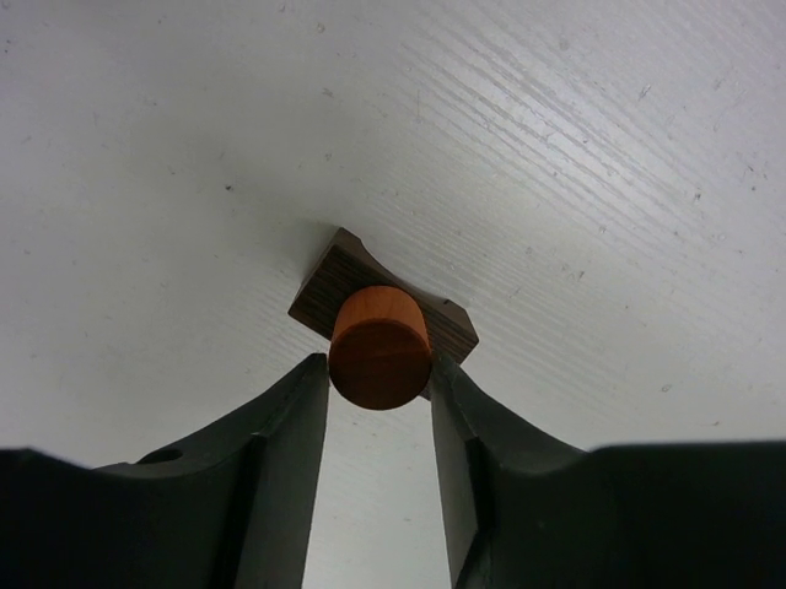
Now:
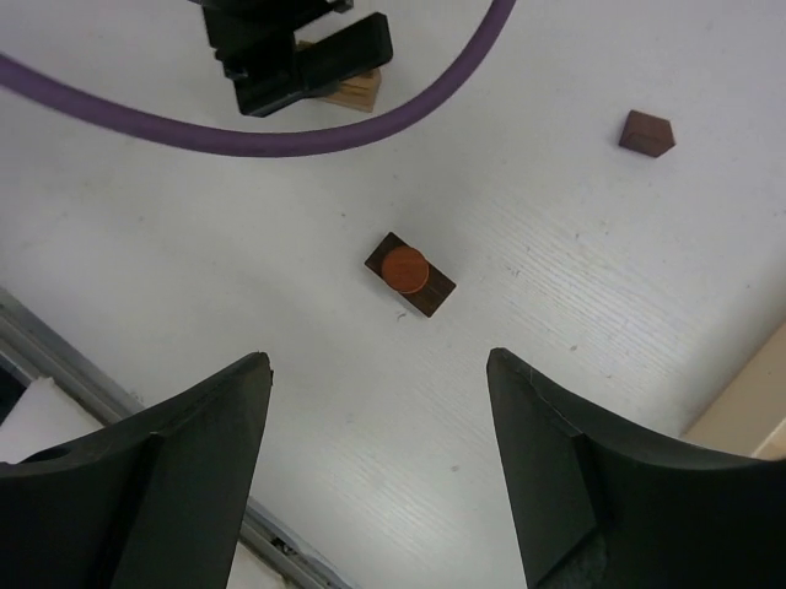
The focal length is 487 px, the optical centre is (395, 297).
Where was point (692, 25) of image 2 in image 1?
out of view
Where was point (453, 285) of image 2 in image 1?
[473, 339]
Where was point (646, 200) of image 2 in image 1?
out of view
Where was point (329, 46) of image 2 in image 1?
moved
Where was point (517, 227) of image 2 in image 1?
[585, 189]
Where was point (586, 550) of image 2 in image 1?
on the gripper
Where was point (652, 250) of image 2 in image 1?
out of view
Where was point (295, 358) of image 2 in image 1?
hidden
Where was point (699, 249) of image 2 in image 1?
out of view
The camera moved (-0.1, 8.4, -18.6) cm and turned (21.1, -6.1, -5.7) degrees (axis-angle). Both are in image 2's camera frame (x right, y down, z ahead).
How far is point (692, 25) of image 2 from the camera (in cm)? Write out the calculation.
Same point in image 1: out of view, so can't triangulate
Estimated depth ≈ 34.6 cm
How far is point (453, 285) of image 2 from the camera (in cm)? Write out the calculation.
Same point in image 1: (473, 339)
Lens distortion: small
Without the rotation = (473, 339) rotated by (-21.1, 6.1, 5.7) degrees = (525, 550)
Shift in y = 550 − 285 = 265 px
Pixels from centre = 550 − 297 = 253 px
Depth = (focal length × move down − pixels from centre × move ahead) ÷ shift = (487 × 8.4 − 253 × (-18.6)) ÷ 265 = (4090.8 − (-4705.8)) ÷ 265 = 8796.6 ÷ 265 = 33.2 cm
